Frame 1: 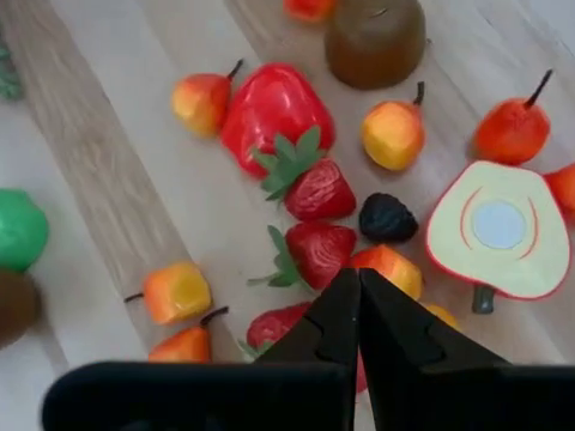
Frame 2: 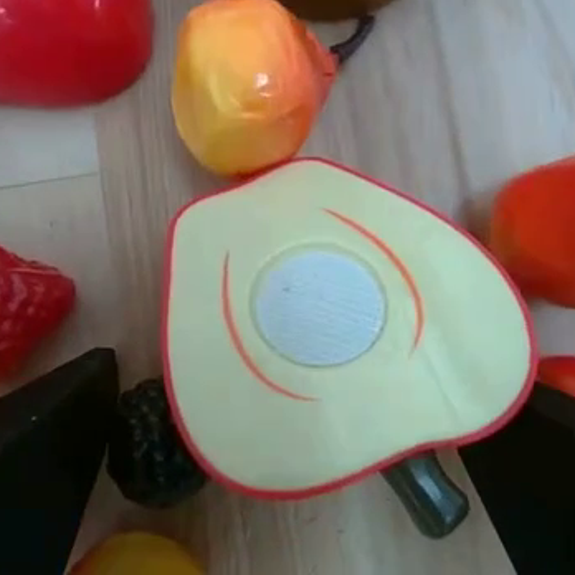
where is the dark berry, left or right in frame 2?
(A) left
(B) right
A
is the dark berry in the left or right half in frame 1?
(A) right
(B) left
A
